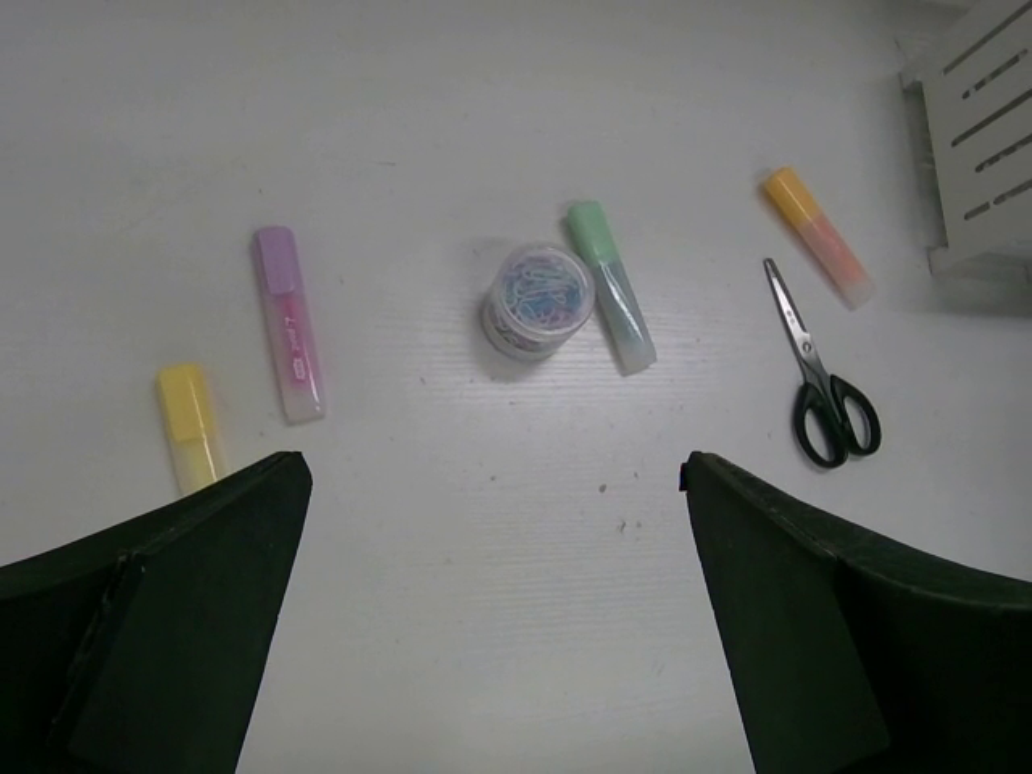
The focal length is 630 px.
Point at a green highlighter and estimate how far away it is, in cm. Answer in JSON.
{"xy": [586, 218], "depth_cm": 41.9}
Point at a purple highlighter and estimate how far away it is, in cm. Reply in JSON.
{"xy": [287, 323], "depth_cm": 36.5}
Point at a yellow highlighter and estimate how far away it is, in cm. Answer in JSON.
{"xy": [195, 444], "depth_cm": 34.1}
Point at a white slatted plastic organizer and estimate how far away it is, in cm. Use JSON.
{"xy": [973, 76], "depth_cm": 46.9}
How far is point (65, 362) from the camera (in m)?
0.34
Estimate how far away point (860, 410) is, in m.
0.45
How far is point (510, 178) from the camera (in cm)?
43.0
